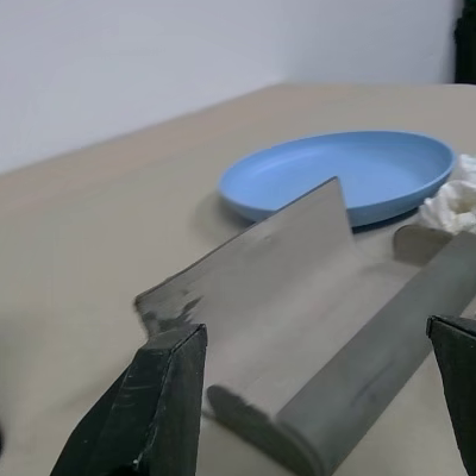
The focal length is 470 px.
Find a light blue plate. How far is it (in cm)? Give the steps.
Location: (386, 169)
Opposite edges: (221, 178), (446, 178)
Apparent span = 446 - 221 = 225 px
Physical span ≈ 17.5 cm
Distance from the camera = focal length · physical span / apparent span = 470 · 17.5 / 225 = 36.6 cm
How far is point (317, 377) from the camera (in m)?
0.17
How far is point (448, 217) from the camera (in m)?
0.28
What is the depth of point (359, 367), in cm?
16.8
